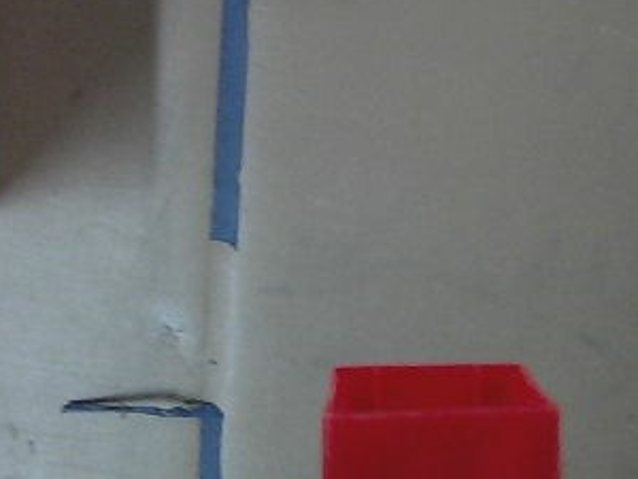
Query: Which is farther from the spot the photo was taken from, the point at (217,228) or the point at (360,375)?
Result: the point at (217,228)
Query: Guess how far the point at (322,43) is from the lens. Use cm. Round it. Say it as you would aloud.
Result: thirty-three centimetres
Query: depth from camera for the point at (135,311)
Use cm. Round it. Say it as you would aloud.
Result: thirty-six centimetres
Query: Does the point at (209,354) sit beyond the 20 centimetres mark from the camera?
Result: yes
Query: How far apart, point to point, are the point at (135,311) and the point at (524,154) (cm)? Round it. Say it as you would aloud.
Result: fifteen centimetres
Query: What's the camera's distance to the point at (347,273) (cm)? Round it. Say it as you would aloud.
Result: thirty-five centimetres
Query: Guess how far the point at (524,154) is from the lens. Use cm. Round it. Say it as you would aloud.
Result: thirty-three centimetres
